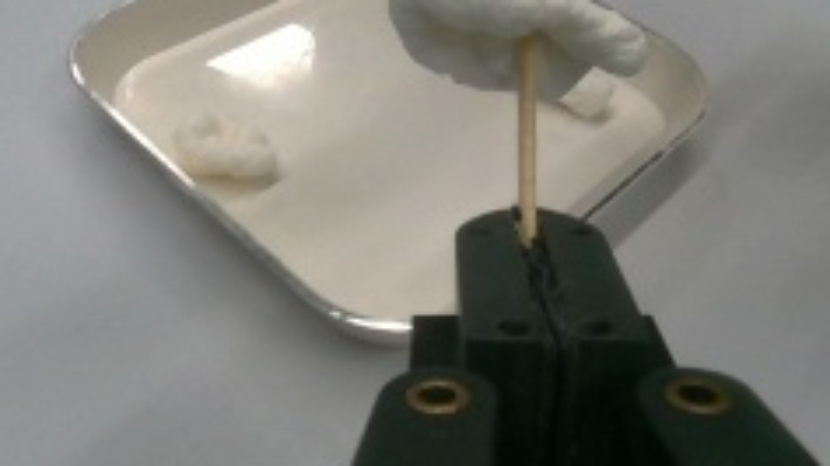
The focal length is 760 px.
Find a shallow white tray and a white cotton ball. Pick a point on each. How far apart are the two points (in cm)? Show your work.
Shallow white tray: pixel (257, 43), depth ≈ 25.1 cm
White cotton ball: pixel (225, 148), depth ≈ 20.2 cm
Difference across the image ≈ 4.0 cm
Depth difference = 25.1 − 20.2 = 4.9 cm
Straight-line distance = √(difference across the image² + depth difference²) = √(4.0² + 4.9²) = 6.3 cm
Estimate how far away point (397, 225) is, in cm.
20.6
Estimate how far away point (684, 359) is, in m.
0.189
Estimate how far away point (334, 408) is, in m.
0.170
